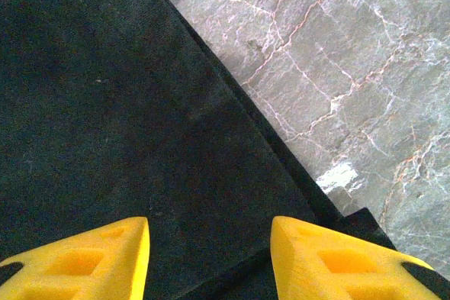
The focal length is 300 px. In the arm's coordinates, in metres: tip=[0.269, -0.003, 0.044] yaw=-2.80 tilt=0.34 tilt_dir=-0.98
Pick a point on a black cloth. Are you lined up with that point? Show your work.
Black cloth: at (104, 117)
Going straight down, the gripper lands at: (215, 196)
Gap right in the picture ≈ -0.044 m
Gap up in the picture ≈ 0.032 m
Picture right, in the arm's axes = (cos(yaw), sin(yaw)) = (cos(-2.80), sin(-2.80)) = (-0.942, -0.335)
Picture up, in the arm's axes = (-sin(yaw), cos(yaw)) = (0.335, -0.942)
Move = gap right × picture right + gap up × picture up = -0.044 × (-0.942, -0.335) + 0.032 × (0.335, -0.942) = (0.052, -0.015) m
New position = tip + move = (0.269, -0.003) + (0.052, -0.015) = (0.321, -0.018) m
Length of the move = √(0.052² + (-0.015)²) = 0.054 m
Lined up (within 0.02 m)? 0.054 ≥ 0.02, so no
